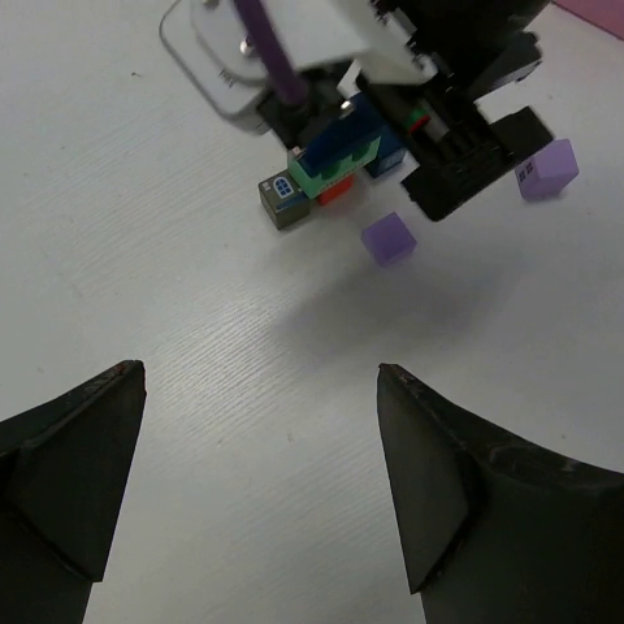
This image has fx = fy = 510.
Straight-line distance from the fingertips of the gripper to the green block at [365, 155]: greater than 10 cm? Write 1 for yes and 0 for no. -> 1
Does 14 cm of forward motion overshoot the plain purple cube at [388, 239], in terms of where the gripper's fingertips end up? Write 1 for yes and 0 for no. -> 0
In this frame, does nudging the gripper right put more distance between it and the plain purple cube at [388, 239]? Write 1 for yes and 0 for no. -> 0
